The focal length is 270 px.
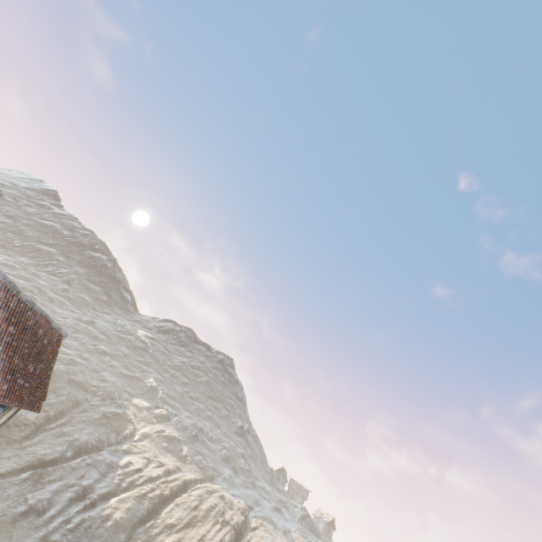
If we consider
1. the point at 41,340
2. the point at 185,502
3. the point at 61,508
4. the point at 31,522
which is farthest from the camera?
the point at 185,502

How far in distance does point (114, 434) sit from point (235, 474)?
2969 cm

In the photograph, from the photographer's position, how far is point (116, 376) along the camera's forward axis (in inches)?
2188

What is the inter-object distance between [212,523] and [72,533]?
16066 millimetres

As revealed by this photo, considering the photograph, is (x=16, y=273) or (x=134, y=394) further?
(x=16, y=273)

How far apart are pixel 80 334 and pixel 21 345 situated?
59.3m

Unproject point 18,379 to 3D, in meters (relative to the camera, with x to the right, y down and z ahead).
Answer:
(-10.36, 4.46, 11.11)

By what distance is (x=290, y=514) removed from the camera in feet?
194

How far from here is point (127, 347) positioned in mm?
73750

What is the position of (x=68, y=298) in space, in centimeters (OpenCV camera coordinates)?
(-5665, 769, 7569)

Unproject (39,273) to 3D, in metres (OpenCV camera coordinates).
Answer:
(-65.17, 0.83, 76.25)

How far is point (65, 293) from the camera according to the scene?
250ft

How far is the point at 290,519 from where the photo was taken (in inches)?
2195

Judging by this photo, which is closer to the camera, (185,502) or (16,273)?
(185,502)

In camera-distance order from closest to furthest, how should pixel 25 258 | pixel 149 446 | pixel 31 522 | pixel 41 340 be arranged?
pixel 41 340
pixel 31 522
pixel 149 446
pixel 25 258

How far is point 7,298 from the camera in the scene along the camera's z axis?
10.4 m

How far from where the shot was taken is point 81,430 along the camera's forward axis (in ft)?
115

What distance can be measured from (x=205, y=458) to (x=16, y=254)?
7728cm

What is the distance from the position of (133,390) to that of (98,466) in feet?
86.5

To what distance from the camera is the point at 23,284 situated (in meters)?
61.4

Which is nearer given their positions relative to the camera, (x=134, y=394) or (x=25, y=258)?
(x=134, y=394)

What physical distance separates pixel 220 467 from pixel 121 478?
25.8 m

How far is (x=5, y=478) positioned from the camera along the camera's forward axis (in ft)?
80.5
